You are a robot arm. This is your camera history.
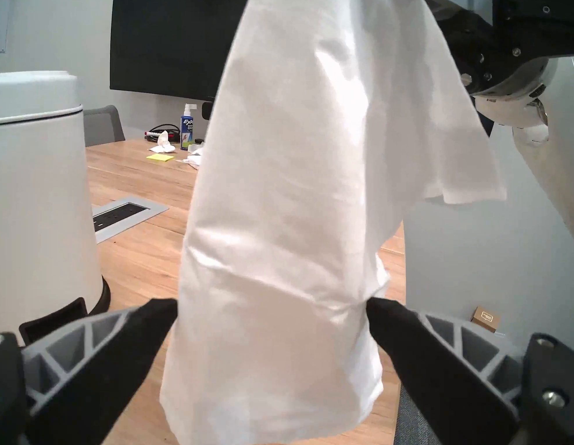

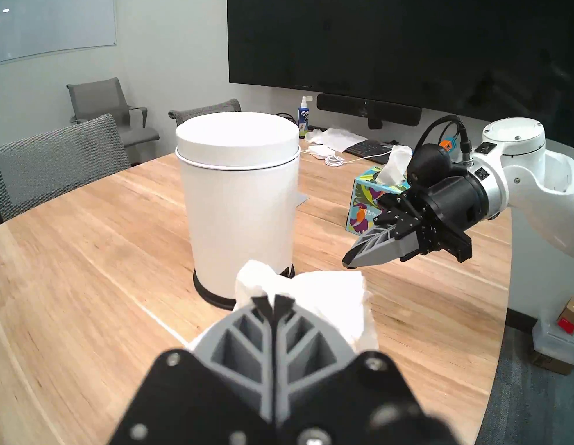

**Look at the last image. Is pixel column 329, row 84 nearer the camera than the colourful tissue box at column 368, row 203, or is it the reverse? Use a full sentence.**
Comparing how far pixel column 329, row 84 and the colourful tissue box at column 368, row 203 are from the camera, the nearer is the colourful tissue box at column 368, row 203.

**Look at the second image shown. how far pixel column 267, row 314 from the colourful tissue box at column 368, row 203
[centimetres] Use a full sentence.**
The straight-line distance between pixel column 267, row 314 and the colourful tissue box at column 368, row 203 is 53.2 cm.

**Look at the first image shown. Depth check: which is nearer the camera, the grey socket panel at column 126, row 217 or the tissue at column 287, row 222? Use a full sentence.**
Looking at the grey socket panel at column 126, row 217 and the tissue at column 287, row 222, the camera sits closer to the tissue.

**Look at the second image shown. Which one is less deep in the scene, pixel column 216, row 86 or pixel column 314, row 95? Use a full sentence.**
Between pixel column 216, row 86 and pixel column 314, row 95, the one more in the foreground is pixel column 314, row 95.

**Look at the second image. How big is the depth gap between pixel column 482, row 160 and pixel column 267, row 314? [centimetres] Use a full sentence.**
The camera's distance to pixel column 482, row 160 is greater than its distance to pixel column 267, row 314 by 20.2 cm.

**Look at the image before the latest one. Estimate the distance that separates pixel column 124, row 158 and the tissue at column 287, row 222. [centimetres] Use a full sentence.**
A string stretched from pixel column 124, row 158 to the tissue at column 287, row 222 would measure 102.9 cm.

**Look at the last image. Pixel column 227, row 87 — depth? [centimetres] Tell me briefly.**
The scene depth at pixel column 227, row 87 is 171.3 cm.

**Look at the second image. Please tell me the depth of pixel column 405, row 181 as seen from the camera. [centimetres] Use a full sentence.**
The camera is separated from pixel column 405, row 181 by 58.2 cm.

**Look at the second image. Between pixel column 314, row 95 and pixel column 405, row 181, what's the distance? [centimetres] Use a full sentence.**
The direct distance between pixel column 314, row 95 and pixel column 405, row 181 works out to 98.7 cm.

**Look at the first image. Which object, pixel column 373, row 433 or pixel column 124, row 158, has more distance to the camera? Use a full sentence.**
Depth comparison of pixel column 373, row 433 and pixel column 124, row 158: the farther is pixel column 124, row 158.

